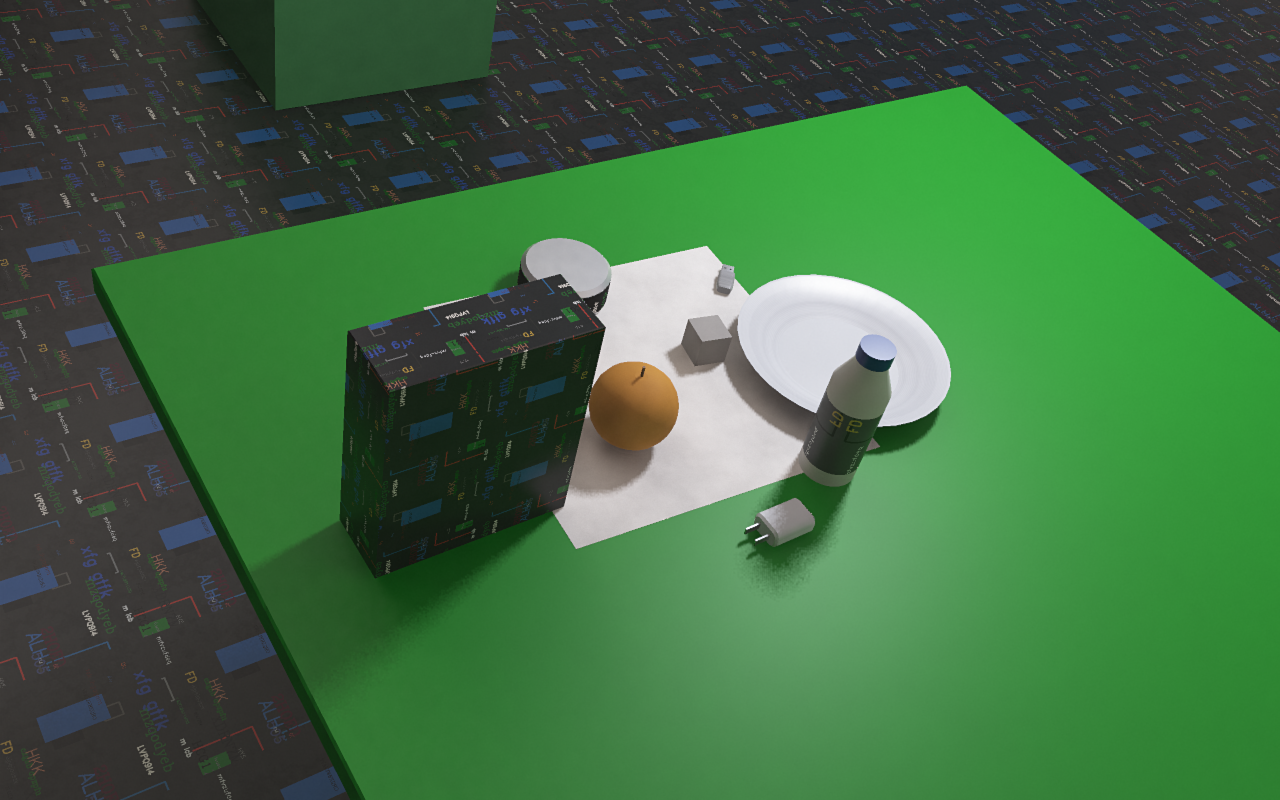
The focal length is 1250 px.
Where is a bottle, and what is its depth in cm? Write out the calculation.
Location: (849, 413)
Endpoints: (823, 397), (878, 422)
Apparent size = √((878 - 823)² + (422 - 397)²) = 60 px
True size ≈ 4.9 cm
Distance = focal length · true size / apparent size = 1250 · 4.9 / 60 = 102.1 cm
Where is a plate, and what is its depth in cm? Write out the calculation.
Location: (829, 331)
Endpoints: (738, 325), (950, 372)
Apparent size = √((950 - 738)² + (372 - 325)²) = 217 px
True size ≈ 20.4 cm
Distance = focal length · true size / apparent size = 1250 · 20.4 / 217 = 117.5 cm
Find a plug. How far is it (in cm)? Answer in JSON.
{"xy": [782, 523], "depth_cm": 100.4}
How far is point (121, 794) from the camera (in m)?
1.628
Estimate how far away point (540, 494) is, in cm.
96.2
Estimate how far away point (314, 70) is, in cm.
273.8
